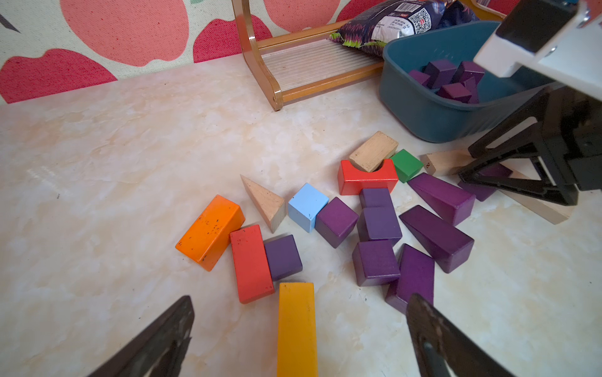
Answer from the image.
In a straight line, how far is the teal storage bin at pixel (x=440, y=119) from the fingertips in inches? No need to be exact. Format: JSON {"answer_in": 10}
Which way should the end effector shift to line up with the purple brick at pixel (x=448, y=245), left or right? Format: JSON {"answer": "right"}
need to line up on the yellow block at pixel (x=298, y=343), how much each way
Report lengths in inches. No need to be exact. Format: JSON Positive means left and up. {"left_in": 0, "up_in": -3}
remaining fingertip advance to the purple brick at pixel (x=448, y=245) in inches? No need to be exact. Format: JSON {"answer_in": 3}
how far is the yellow block at pixel (x=298, y=343) in front of gripper along the direction its pointing
Report lengths in inches. No need to be exact. Format: JSON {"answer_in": 1}
